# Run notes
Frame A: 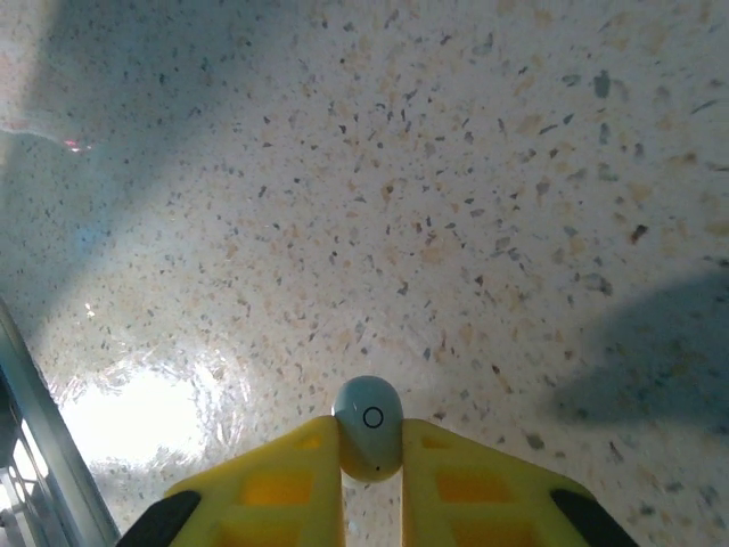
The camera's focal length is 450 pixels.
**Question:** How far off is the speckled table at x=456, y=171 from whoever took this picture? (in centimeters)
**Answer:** From the look of it, the speckled table at x=456, y=171 is 10.4 cm from the camera.

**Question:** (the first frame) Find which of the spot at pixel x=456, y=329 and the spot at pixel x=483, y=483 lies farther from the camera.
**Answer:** For the spot at pixel x=456, y=329 versus the spot at pixel x=483, y=483, the deeper object is the spot at pixel x=456, y=329.

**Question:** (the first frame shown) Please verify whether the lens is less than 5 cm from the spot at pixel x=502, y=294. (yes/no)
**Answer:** No

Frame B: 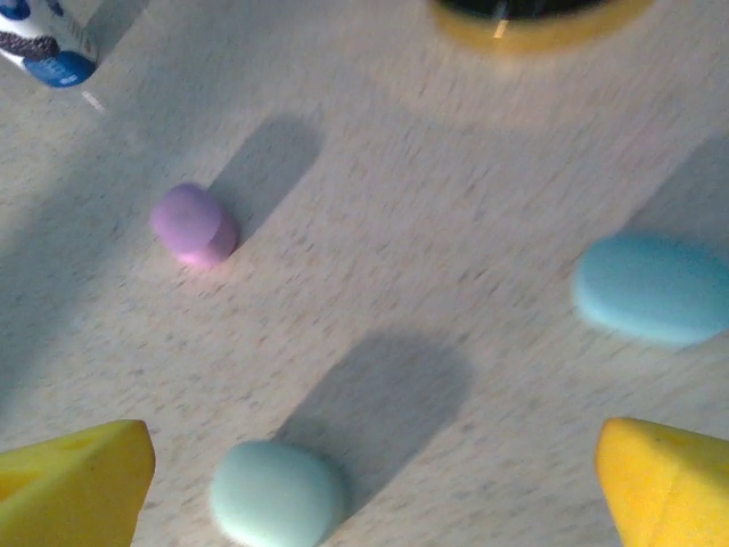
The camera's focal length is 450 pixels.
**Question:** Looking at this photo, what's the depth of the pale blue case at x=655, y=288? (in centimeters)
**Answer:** The pale blue case at x=655, y=288 appears at a camera distance of 17.2 cm.

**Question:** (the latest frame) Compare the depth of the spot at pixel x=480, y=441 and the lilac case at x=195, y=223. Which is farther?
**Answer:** Between the spot at pixel x=480, y=441 and the lilac case at x=195, y=223, the more distant from the lens is the lilac case at x=195, y=223.

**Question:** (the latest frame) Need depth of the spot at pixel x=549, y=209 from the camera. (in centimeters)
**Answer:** The spot at pixel x=549, y=209 is at a depth of 22.7 cm.

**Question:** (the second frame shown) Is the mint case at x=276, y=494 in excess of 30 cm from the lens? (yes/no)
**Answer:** No

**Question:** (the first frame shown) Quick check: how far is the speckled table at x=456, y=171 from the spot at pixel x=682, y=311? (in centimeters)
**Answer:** The estimated distance from the spot at pixel x=682, y=311 to the speckled table at x=456, y=171 is 5.3 cm.

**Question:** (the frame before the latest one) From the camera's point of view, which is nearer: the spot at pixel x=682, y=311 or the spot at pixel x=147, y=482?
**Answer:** Comparing the spot at pixel x=682, y=311 and the spot at pixel x=147, y=482, the smaller distance from the camera belongs to the spot at pixel x=682, y=311.

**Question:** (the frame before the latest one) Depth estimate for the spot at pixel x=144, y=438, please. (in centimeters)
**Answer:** The camera's distance to the spot at pixel x=144, y=438 comes out to 19.4 cm.

